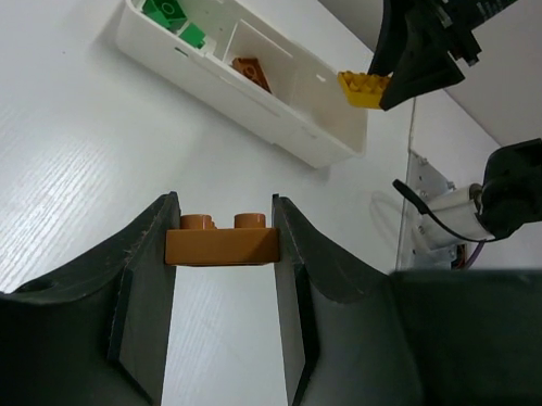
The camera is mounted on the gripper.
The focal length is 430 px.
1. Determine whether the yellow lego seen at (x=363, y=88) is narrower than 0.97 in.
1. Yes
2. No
2
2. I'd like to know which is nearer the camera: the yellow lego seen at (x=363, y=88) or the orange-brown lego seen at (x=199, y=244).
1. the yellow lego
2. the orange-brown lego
2
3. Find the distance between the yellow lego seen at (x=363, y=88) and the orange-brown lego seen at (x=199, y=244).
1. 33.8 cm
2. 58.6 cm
1
